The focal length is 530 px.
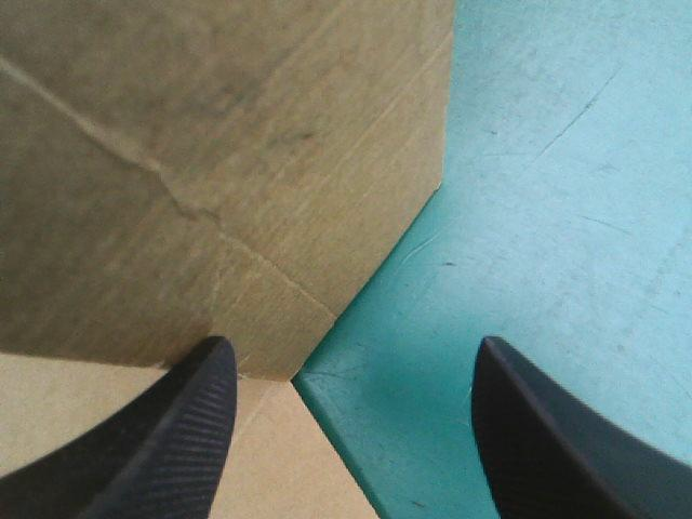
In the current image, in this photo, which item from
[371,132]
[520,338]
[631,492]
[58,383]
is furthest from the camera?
[58,383]

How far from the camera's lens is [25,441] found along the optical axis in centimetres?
22.8

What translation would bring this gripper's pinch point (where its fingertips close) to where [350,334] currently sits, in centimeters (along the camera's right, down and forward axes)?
(0.1, 0.8, 9.2)

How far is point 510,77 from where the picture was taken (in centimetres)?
21.8

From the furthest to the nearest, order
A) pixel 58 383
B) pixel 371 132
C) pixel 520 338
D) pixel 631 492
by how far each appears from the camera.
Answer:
pixel 58 383 > pixel 520 338 > pixel 371 132 > pixel 631 492

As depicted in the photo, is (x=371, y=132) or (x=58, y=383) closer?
(x=371, y=132)

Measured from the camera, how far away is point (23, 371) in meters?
0.234

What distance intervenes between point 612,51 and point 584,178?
52mm

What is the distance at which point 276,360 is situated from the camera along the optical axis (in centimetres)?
18.6

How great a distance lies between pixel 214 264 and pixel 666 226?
0.560 ft

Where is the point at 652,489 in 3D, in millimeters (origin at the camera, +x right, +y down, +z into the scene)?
(37, 31, 65)

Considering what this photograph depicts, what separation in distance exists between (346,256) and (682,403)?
13.0 cm

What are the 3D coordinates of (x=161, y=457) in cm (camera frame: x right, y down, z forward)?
(-2.7, 3.3, 7.9)

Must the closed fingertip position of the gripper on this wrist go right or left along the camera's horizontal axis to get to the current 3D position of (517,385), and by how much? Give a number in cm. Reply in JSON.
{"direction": "right", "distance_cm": 2.9}

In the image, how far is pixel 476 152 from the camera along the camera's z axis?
215 millimetres

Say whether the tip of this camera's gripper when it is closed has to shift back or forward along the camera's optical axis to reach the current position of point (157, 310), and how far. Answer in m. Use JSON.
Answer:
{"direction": "back", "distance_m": 0.021}

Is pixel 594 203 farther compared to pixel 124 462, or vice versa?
pixel 594 203

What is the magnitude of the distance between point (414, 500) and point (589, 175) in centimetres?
13.9

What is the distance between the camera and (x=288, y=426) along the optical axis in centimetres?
21.3

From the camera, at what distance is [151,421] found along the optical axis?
3.26 inches

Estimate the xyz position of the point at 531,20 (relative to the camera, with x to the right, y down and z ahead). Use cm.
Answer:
(7.6, -8.7, 21.9)

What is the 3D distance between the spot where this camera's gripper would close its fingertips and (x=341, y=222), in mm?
44

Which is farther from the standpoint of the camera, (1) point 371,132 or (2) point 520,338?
(2) point 520,338

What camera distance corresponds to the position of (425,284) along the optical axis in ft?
0.693

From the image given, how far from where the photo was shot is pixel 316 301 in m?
0.178

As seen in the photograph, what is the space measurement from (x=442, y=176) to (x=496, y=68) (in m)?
0.050
